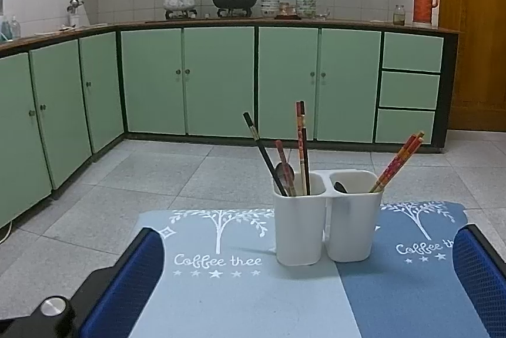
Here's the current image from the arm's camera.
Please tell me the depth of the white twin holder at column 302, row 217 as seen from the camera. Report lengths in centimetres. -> 46.4 centimetres
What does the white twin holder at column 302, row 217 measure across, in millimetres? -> 142 millimetres
